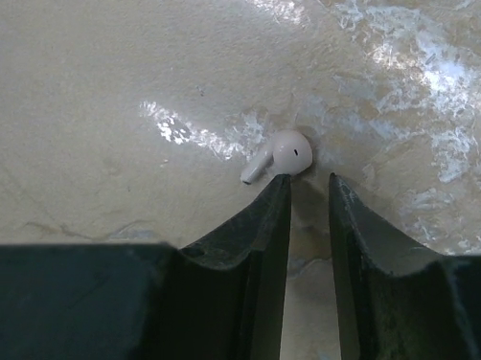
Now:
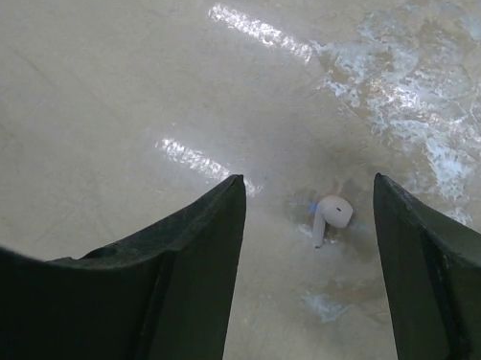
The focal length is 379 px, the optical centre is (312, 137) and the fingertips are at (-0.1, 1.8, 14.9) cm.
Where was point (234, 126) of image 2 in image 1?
[158, 25]
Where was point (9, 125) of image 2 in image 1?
out of view
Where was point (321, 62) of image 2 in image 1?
out of view
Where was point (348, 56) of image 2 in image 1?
out of view
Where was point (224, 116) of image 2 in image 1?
[144, 11]
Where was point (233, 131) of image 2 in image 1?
[157, 31]
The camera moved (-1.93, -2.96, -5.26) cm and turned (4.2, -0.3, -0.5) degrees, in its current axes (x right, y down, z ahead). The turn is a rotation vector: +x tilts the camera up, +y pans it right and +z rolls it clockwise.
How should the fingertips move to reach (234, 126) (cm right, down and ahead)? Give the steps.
Same point in image 1: (158, 25)
Lens distortion: small
Without the rotation = (158, 25) rotated by (-4.2, 0.3, 0.5) degrees = (164, 54)
Shift in y = 54 - 126 = -72 px
Pixels from centre = 54 - 137 = -83 px
Depth = (focal length * move down - pixels from centre * move ahead) / shift = (379 * (-2.96) - (-83) * (-5.26)) / (-72) = (-1121.84 - 436.58) / (-72) = -1558.42 / (-72) = 21.6 cm
Right of the camera = (x - centre x) * depth / focal length = (234 - 312) * 21.6 / 379 = -4.4 cm
Down from the camera = (y - centre y) * depth / focal length = (126 - 137) * 21.6 / 379 = -0.6 cm
Offset = (right, down, depth) - fingertips = (-4.4, -0.6, 21.6) - (-0.1, 1.8, 14.9) = (-4.3, -2.4, 6.7) cm
Would the fingertips close on that exact spot? no
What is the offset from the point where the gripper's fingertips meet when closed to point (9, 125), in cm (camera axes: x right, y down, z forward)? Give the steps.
Same point in image 1: out of view, so can't triangulate
Depth by eye: about 23.2 cm
Right of the camera: about -18.9 cm
Down from the camera: about -0.8 cm
Offset = (right, down, depth) - fingertips = (-18.9, -0.8, 23.2) - (-0.1, 1.8, 14.9) = (-18.8, -2.6, 8.3) cm
Would the fingertips close on that exact spot? no
